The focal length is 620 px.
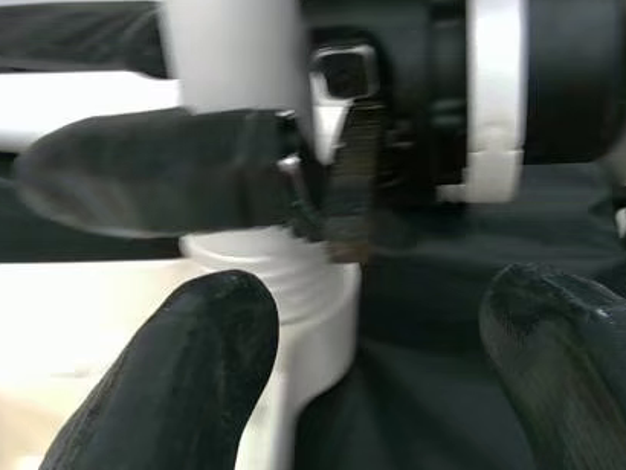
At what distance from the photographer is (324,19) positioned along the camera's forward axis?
0.13 m

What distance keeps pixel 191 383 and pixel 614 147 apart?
111mm

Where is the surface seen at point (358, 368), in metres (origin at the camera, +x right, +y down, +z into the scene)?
(0.016, 0.047, 0.220)

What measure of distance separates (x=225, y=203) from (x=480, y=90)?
5.7 cm

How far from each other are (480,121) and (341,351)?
0.11 metres

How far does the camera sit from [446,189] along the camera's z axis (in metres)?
0.14

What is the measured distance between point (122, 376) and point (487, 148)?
0.298 feet

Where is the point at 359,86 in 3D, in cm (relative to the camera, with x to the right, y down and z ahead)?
(1.0, -3.1, 13.2)

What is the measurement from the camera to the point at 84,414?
0.214 feet

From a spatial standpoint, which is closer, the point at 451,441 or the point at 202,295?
the point at 202,295

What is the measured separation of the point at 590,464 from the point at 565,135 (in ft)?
0.28

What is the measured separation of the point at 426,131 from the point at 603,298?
0.06 meters

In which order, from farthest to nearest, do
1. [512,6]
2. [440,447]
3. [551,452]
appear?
[440,447] → [512,6] → [551,452]

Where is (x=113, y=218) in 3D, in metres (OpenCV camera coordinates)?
(-0.045, -0.004, 0.141)

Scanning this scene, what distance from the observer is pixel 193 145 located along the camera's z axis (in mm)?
131

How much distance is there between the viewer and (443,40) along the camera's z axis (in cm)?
12.7

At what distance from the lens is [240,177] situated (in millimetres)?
129

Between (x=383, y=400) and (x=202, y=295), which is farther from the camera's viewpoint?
(x=383, y=400)

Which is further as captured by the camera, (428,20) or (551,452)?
(428,20)

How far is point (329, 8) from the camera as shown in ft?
0.43

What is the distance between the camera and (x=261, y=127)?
131 mm

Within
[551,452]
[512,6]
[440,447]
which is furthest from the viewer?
[440,447]

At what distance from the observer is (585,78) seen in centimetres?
12.7
